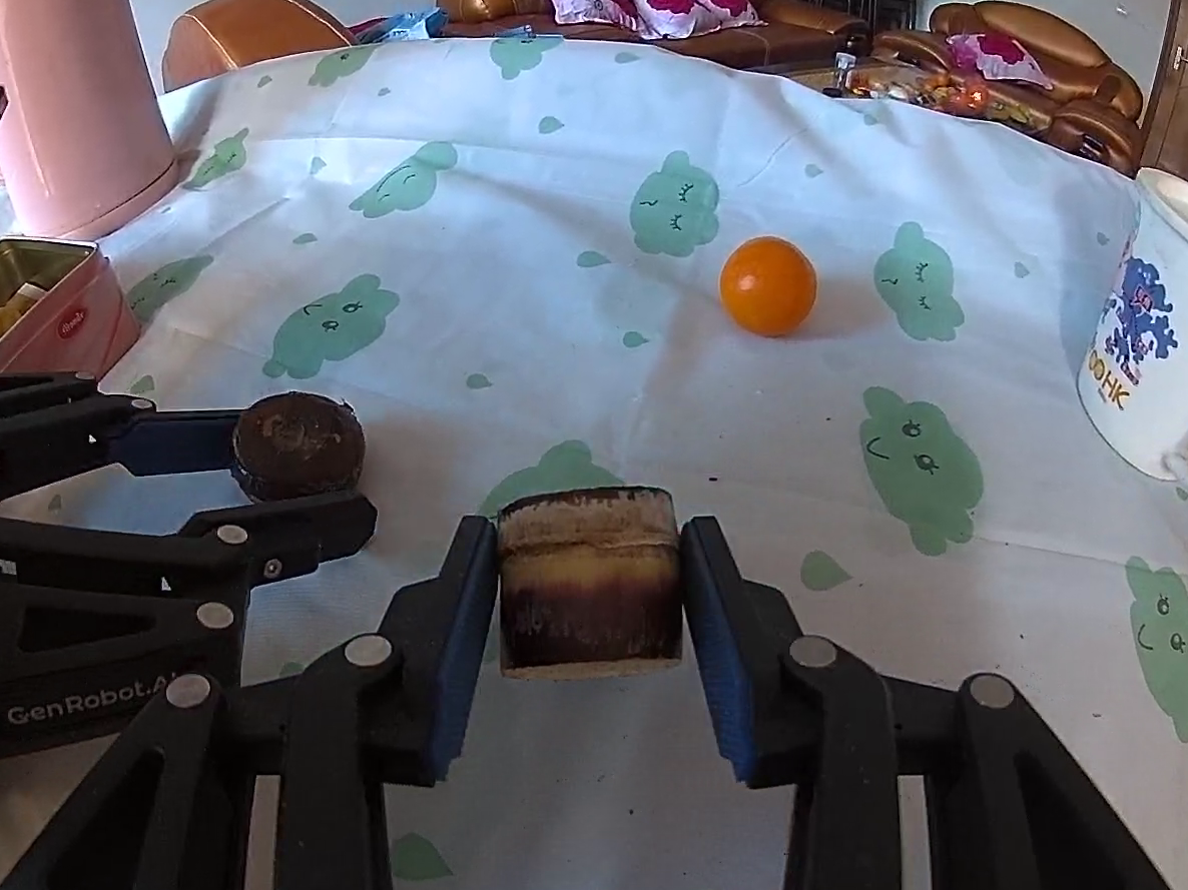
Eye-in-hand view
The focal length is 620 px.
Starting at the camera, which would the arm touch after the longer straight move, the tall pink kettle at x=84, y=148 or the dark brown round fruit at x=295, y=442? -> the tall pink kettle
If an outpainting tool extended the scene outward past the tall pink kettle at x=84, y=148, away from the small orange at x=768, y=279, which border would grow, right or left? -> left
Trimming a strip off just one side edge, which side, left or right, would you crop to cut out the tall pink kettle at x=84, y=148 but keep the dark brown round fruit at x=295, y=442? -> left
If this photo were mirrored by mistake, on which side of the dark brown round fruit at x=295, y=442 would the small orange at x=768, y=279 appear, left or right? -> left
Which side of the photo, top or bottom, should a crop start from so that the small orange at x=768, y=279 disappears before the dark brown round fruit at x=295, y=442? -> top
